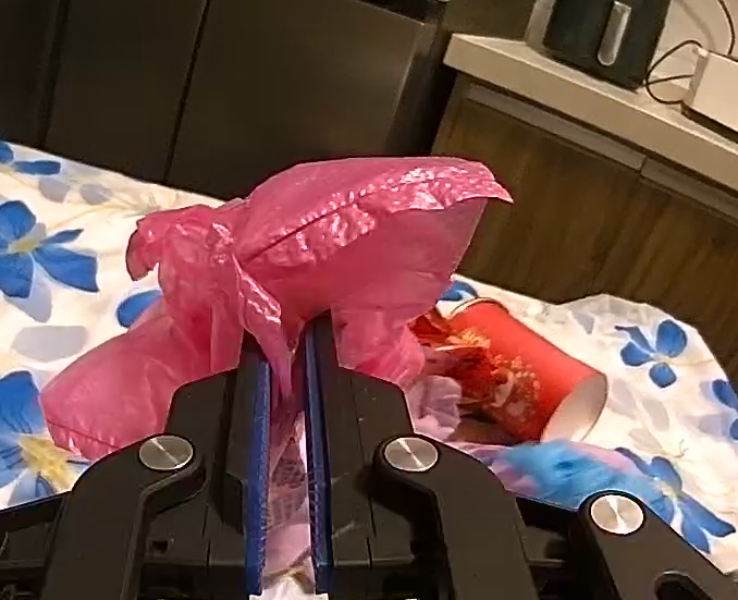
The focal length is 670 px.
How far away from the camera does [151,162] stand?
1106 mm

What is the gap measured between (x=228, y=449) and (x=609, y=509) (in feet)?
0.16

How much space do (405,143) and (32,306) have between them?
0.73 metres

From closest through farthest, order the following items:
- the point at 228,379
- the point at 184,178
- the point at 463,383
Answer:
the point at 228,379, the point at 463,383, the point at 184,178

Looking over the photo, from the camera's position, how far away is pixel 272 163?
1003 mm

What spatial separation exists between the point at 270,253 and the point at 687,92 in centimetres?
129.4

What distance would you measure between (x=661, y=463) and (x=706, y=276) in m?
0.61

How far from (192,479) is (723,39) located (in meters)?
1.51

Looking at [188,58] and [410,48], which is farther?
[188,58]

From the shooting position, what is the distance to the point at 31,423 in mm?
258

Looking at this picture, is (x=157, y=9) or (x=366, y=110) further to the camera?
(x=157, y=9)

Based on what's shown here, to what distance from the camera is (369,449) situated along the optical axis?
0.09 metres

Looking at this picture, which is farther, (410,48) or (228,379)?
(410,48)

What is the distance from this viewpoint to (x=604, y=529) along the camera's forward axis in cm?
7.1

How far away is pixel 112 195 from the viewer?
1.567ft

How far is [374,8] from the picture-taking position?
33.60 inches

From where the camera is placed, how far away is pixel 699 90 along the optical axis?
1.09 meters

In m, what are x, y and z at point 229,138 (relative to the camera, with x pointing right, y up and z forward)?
(-0.223, 0.255, 1.022)

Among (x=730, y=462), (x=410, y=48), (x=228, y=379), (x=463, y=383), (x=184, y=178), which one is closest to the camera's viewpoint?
(x=228, y=379)

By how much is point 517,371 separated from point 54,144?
3.839 ft

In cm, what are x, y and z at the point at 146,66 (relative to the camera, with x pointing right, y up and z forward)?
(-38.3, 39.5, 104.7)

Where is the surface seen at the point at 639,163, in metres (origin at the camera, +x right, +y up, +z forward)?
(0.402, 0.183, 0.909)

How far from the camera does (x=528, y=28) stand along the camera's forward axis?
1.37 metres
